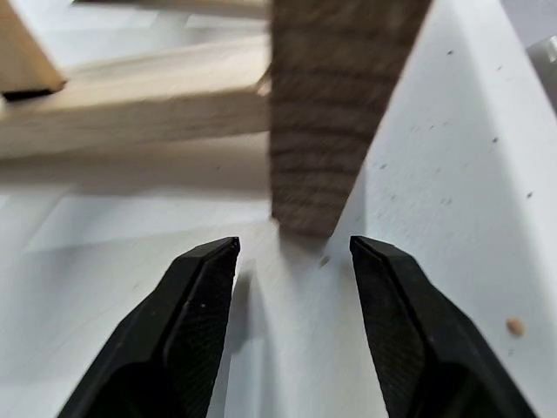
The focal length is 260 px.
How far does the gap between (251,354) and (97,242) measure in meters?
0.080

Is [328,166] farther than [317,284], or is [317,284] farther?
[317,284]

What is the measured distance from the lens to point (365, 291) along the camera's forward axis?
0.273ft

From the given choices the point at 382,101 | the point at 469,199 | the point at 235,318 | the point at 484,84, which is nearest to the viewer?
the point at 382,101

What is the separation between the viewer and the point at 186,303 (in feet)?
0.203

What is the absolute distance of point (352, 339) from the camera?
3.56 inches

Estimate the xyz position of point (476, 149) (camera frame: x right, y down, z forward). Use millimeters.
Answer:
(94, -38, 131)

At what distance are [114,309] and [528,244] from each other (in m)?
0.163

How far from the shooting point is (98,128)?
0.112 m

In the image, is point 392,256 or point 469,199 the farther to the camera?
point 469,199

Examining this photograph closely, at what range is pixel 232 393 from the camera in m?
0.084

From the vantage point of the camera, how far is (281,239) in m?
0.111

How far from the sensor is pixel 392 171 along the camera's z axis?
0.126 m

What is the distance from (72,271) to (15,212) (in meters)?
0.047

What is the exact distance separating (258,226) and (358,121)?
0.063 metres

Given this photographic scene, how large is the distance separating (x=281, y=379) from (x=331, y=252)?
0.160 ft

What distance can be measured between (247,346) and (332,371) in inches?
1.16

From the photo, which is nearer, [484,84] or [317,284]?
[317,284]

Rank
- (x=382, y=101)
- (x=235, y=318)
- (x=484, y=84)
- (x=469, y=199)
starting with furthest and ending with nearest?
1. (x=484, y=84)
2. (x=469, y=199)
3. (x=235, y=318)
4. (x=382, y=101)

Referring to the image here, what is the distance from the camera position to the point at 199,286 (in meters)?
0.067

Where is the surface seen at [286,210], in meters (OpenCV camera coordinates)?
(0.000, -0.006, 0.102)

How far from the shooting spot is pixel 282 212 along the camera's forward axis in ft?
0.340

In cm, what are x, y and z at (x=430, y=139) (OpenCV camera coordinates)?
(7.3, -4.4, 13.5)
